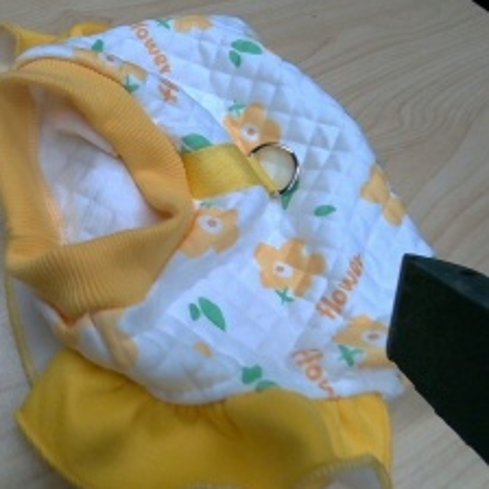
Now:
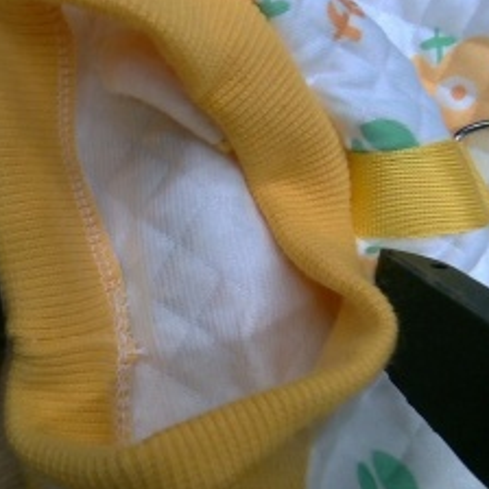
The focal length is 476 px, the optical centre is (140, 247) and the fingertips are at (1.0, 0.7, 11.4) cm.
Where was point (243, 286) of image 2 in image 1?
[125, 218]
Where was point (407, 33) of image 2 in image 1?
[221, 103]
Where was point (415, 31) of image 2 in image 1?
[225, 102]
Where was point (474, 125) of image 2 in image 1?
[259, 147]
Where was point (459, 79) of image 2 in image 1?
[250, 125]
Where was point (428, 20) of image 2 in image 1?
[230, 96]
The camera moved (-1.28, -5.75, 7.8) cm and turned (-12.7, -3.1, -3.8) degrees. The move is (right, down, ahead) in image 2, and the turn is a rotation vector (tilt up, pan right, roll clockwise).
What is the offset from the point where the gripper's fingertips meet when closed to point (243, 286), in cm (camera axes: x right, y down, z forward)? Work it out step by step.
In image 1: (125, 218)
Lens distortion: small
Without the rotation = (125, 218) rotated by (12.7, 3.1, 3.8) degrees = (156, 109)
Shift in y = 109 − 286 = -177 px
Pixels from centre = 109 − 247 = -138 px
Depth = (focal length × move down − pixels from centre × move ahead) / shift = (476 × (-5.75) − (-138) × 7.8) / (-177) = (-2737 − (-1076.4)) / (-177) = -1660.6 / (-177) = 9.4 cm
Right of the camera = (x − centre x) × depth / focal length = (243 − 140) × 9.4 / 476 = 2.0 cm
Down from the camera = (y − centre y) × depth / focal length = (286 − 247) × 9.4 / 476 = 0.8 cm
Offset = (right, down, depth) − fingertips = (2.0, 0.8, 9.4) − (1.0, 0.7, 11.4) = (1.0, 0.1, -2.0) cm
Between the fingers? yes
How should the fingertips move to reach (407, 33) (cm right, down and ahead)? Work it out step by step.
In image 1: (221, 103)
Lens distortion: small
Without the rotation = (221, 103) rotated by (12.7, 3.1, 3.8) degrees = (272, -18)
Shift in x = 272 − 407 = -135 px
Pixels from centre = 272 − 140 = 132 px
Depth = (focal length × move right − pixels from centre × move ahead) / shift = (476 × (-1.28) − 132 × 7.8) / (-135) = (-609.28 − 1029.6) / (-135) = -1638.88 / (-135) = 12.1 cm
Right of the camera = (x − centre x) × depth / focal length = (407 − 140) × 12.1 / 476 = 6.8 cm
Down from the camera = (y − centre y) × depth / focal length = (33 − 247) × 12.1 / 476 = -5.4 cm
Offset = (right, down, depth) − fingertips = (6.8, -5.4, 12.1) − (1.0, 0.7, 11.4) = (5.8, -6.1, 0.7) cm
Between the fingers? no
